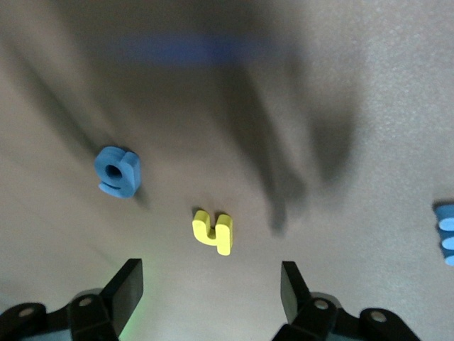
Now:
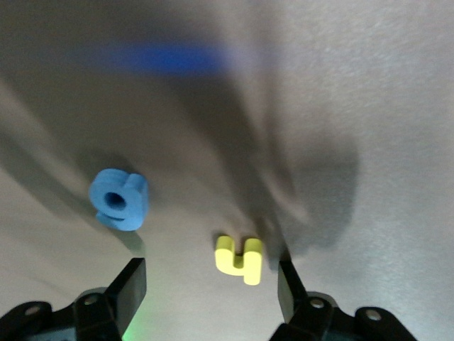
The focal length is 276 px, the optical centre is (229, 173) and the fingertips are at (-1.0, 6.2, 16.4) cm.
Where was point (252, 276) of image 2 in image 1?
[223, 247]
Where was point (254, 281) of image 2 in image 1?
[225, 252]
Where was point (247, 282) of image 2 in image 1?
[220, 252]
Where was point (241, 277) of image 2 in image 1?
[214, 247]
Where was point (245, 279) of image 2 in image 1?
[218, 249]
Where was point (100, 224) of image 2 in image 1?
[102, 190]
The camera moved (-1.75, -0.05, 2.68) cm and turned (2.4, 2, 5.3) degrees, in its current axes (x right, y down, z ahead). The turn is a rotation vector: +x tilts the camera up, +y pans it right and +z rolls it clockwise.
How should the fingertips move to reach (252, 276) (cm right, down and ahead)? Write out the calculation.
Same point in image 1: (223, 247)
Lens distortion: small
Corrected for the turn = (223, 247) rotated by (-2.4, -2, -5.3) degrees = (221, 260)
Shift in x = 221 − 252 = -31 px
Pixels from centre = 221 − 229 = -8 px
Depth = (focal length × move right − pixels from centre × move ahead) / shift = (276 × (-1.75) − (-8) × 2.68) / (-31) = (-483 − (-21.44)) / (-31) = -461.56 / (-31) = 14.9 cm
Right of the camera = (x − centre x) × depth / focal length = (252 − 229) × 14.9 / 276 = 1.2 cm
Down from the camera = (y − centre y) × depth / focal length = (276 − 173) × 14.9 / 276 = 5.6 cm
From the fingertips = (right, down, depth) − fingertips = (1.2, 5.6, 14.9) − (-1.0, 6.2, 16.4) = (2.2, -0.6, -1.5) cm
Between the fingers? maybe
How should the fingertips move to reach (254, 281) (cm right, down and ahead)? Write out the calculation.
Same point in image 1: (225, 252)
Lens distortion: small
Corrected for the turn = (225, 252) rotated by (-2.4, -2, -5.3) degrees = (223, 265)
Shift in x = 223 − 254 = -31 px
Pixels from centre = 223 − 229 = -6 px
Depth = (focal length × move right − pixels from centre × move ahead) / shift = (276 × (-1.75) − (-6) × 2.68) / (-31) = (-483 − (-16.08)) / (-31) = -466.92 / (-31) = 15.1 cm
Right of the camera = (x − centre x) × depth / focal length = (254 − 229) × 15.1 / 276 = 1.4 cm
Down from the camera = (y − centre y) × depth / focal length = (281 − 173) × 15.1 / 276 = 5.9 cm
From the fingertips = (right, down, depth) − fingertips = (1.4, 5.9, 15.1) − (-1.0, 6.2, 16.4) = (2.4, -0.3, -1.3) cm
Between the fingers? maybe
